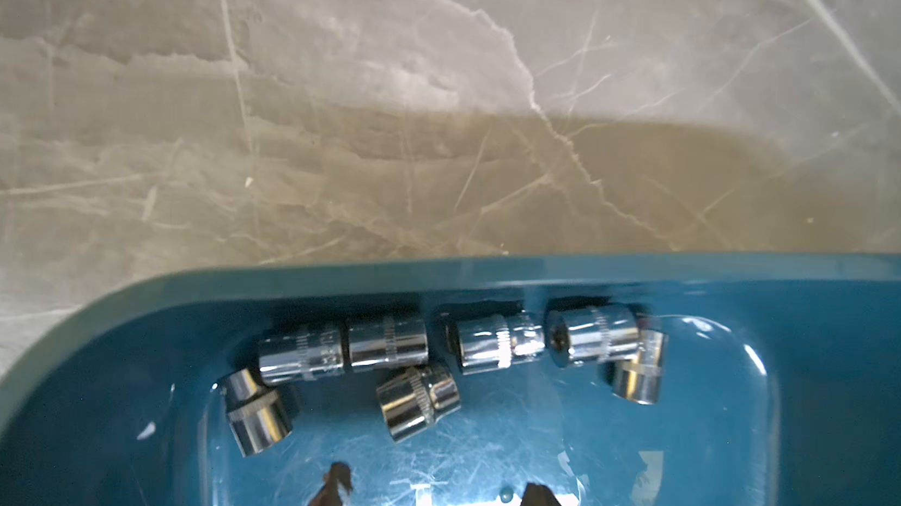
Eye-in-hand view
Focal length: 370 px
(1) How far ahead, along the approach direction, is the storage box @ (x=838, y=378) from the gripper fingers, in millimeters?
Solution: Depth-wise, along the approach, the storage box @ (x=838, y=378) lies in front of the fingers by 40mm.
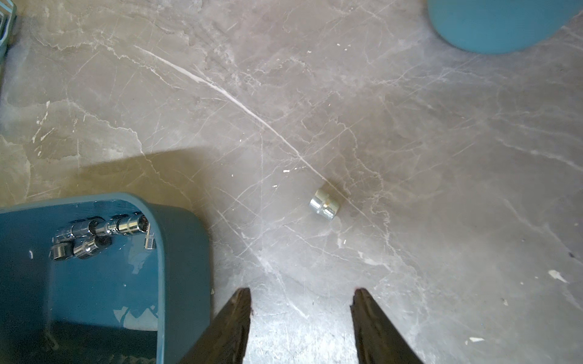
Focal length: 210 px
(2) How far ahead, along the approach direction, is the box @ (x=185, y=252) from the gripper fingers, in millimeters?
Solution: Depth-wise, along the approach, the box @ (x=185, y=252) lies in front of the fingers by 63mm.
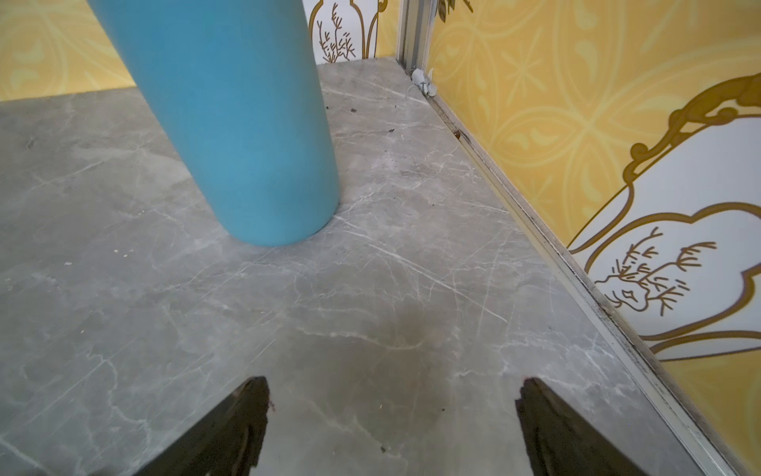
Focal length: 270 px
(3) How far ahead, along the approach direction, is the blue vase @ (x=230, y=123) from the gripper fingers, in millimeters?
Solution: Depth-wise, along the approach, the blue vase @ (x=230, y=123) lies in front of the fingers by 86mm.
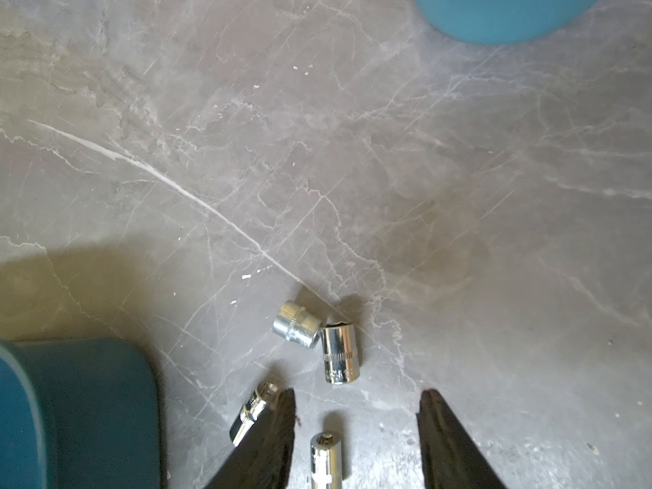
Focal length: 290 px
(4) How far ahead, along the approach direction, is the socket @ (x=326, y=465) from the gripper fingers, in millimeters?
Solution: Depth-wise, along the approach, the socket @ (x=326, y=465) lies in front of the fingers by 20mm.
